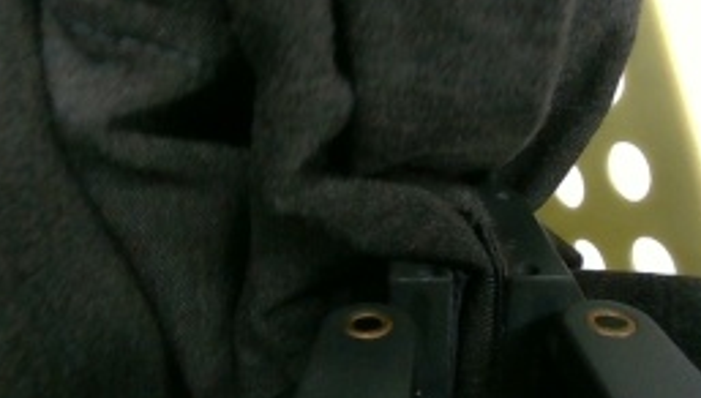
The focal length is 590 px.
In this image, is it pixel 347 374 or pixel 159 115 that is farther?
pixel 159 115

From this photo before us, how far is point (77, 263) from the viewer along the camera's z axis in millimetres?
101

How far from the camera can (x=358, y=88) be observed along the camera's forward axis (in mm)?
87

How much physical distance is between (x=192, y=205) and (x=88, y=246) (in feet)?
0.06

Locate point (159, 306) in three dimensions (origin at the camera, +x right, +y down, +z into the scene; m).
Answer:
(-0.032, 0.018, 0.102)

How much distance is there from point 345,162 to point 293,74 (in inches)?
0.62

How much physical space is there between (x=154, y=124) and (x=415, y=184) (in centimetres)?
4.3

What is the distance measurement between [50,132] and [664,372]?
97 millimetres

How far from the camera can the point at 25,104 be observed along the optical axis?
100 millimetres

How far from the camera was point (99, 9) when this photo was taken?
0.308ft

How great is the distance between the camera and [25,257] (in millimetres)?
99

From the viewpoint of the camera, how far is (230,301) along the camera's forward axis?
103mm

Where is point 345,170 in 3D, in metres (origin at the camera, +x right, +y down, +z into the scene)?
(-0.001, -0.004, 0.092)

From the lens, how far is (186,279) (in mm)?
101

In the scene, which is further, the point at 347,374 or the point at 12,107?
the point at 12,107

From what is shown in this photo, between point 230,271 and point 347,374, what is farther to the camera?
point 230,271

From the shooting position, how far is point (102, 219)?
4.06 inches

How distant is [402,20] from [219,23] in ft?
0.09

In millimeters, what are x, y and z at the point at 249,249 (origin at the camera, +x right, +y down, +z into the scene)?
(-17, 8, 103)

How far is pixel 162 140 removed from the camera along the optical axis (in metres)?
0.10

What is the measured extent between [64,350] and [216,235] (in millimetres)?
30
